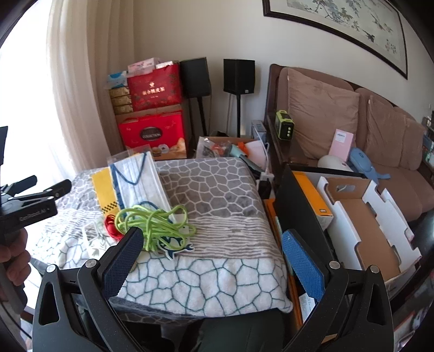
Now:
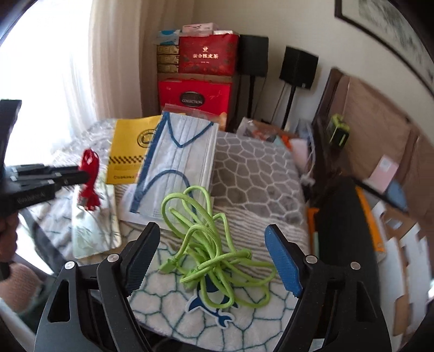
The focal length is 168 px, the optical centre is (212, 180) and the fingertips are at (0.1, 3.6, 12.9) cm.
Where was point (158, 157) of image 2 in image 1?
[126, 199]
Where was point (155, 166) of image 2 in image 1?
[128, 206]
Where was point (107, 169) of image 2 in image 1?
[103, 214]
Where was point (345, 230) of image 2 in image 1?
[294, 208]
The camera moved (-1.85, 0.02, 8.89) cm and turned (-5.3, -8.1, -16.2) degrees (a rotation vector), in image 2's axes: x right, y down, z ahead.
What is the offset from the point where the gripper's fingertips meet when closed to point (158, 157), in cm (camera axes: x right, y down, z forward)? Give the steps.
Match in image 1: (126, 199)
Lens distortion: too large to triangulate
Estimated depth ≈ 22.5 cm
Right of the camera ≈ -7.5 cm
Down from the camera ≈ -3.2 cm
Offset = (right, down, depth) − fingertips = (-7.5, -3.2, 22.5) − (0.1, 3.6, 12.9) = (-7.6, -6.8, 9.6) cm
Between the fingers? no
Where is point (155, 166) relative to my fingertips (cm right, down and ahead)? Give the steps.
Match in image 1: (128, 206)
Lens distortion: too large to triangulate
Estimated depth ≈ 21.8 cm
Right of the camera ≈ -7.8 cm
Down from the camera ≈ -1.8 cm
Offset = (right, down, depth) − fingertips = (-7.8, -1.8, 21.8) − (0.1, 3.6, 12.9) = (-7.9, -5.4, 8.9) cm
Between the fingers? no
